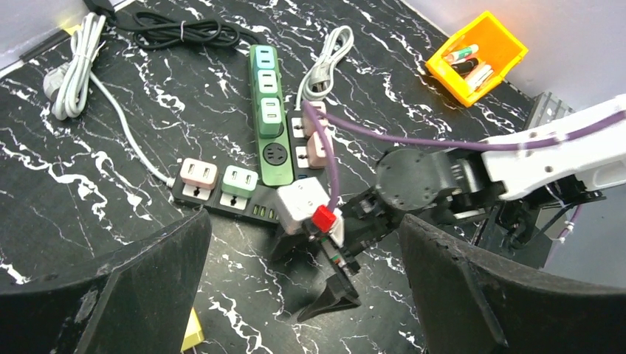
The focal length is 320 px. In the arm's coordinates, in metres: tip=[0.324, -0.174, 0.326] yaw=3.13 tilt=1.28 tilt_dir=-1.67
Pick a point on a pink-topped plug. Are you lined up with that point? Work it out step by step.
Pink-topped plug: at (198, 173)
Going straight down, the gripper lands at: (242, 277)
Offset right in the picture ≈ -0.067 m
Offset up in the picture ≈ 0.110 m
Picture right, in the arm's axes = (cos(yaw), sin(yaw)) = (cos(3.13), sin(3.13)) = (-1.000, 0.012)
Picture up, in the arm's axes = (-sin(yaw), cos(yaw)) = (-0.012, -1.000)
Move = offset right × picture right + offset up × picture up = -0.067 × (-1.000, 0.012) + 0.110 × (-0.012, -1.000) = (0.066, -0.111) m
New position = tip + move = (0.324, -0.174) + (0.066, -0.111) = (0.390, -0.285) m
Distance to move = √(0.066² + (-0.111)²) = 0.129 m
Lined up (within 0.02 m)? 0.129 ≥ 0.02, so no
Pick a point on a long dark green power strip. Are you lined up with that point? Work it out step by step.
Long dark green power strip: at (277, 158)
Going straight down, the gripper lands at: (242, 277)
Offset right in the picture ≈ 0.034 m
Offset up in the picture ≈ 0.165 m
Picture right, in the arm's axes = (cos(yaw), sin(yaw)) = (cos(3.13), sin(3.13)) = (-1.000, 0.012)
Picture up, in the arm's axes = (-sin(yaw), cos(yaw)) = (-0.012, -1.000)
Move = offset right × picture right + offset up × picture up = 0.034 × (-1.000, 0.012) + 0.165 × (-0.012, -1.000) = (-0.036, -0.165) m
New position = tip + move = (0.324, -0.174) + (-0.036, -0.165) = (0.288, -0.339) m
Distance to move = √((-0.036)² + (-0.165)²) = 0.169 m
Lined up (within 0.02 m)? 0.169 ≥ 0.02, so no
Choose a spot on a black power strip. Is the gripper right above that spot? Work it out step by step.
Black power strip: at (254, 212)
Going straight down, the gripper lands at: (242, 277)
Offset right in the picture ≈ 0.007 m
Offset up in the picture ≈ 0.082 m
Picture right, in the arm's axes = (cos(yaw), sin(yaw)) = (cos(3.13), sin(3.13)) = (-1.000, 0.012)
Picture up, in the arm's axes = (-sin(yaw), cos(yaw)) = (-0.012, -1.000)
Move = offset right × picture right + offset up × picture up = 0.007 × (-1.000, 0.012) + 0.082 × (-0.012, -1.000) = (-0.008, -0.082) m
New position = tip + move = (0.324, -0.174) + (-0.008, -0.082) = (0.316, -0.256) m
Distance to move = √((-0.008)² + (-0.082)²) = 0.082 m
Lined up (within 0.02 m)? 0.082 ≥ 0.02, so no
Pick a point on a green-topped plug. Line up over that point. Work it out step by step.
Green-topped plug: at (239, 179)
Going straight down, the gripper lands at: (242, 277)
Offset right in the picture ≈ -0.019 m
Offset up in the picture ≈ 0.108 m
Picture right, in the arm's axes = (cos(yaw), sin(yaw)) = (cos(3.13), sin(3.13)) = (-1.000, 0.012)
Picture up, in the arm's axes = (-sin(yaw), cos(yaw)) = (-0.012, -1.000)
Move = offset right × picture right + offset up × picture up = -0.019 × (-1.000, 0.012) + 0.108 × (-0.012, -1.000) = (0.018, -0.108) m
New position = tip + move = (0.324, -0.174) + (0.018, -0.108) = (0.342, -0.282) m
Distance to move = √(0.018² + (-0.108)²) = 0.109 m
Lined up already (within 0.02 m)? 0.109 ≥ 0.02, so no
